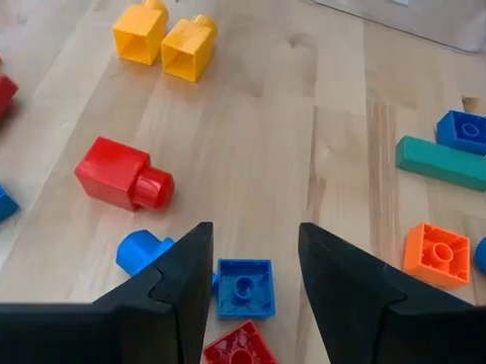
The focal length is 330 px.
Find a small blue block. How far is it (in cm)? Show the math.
Location: (245, 291)
Endpoints: (246, 260), (246, 316)
Apparent span = 316 − 260 = 56 px
True span ≈ 3.2 cm
Depth = focal length × true span ÷ apparent span = 330 × 3.2 ÷ 56 = 18.9 cm
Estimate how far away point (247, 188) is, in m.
0.244
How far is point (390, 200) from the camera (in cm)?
25.0
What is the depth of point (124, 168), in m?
0.208
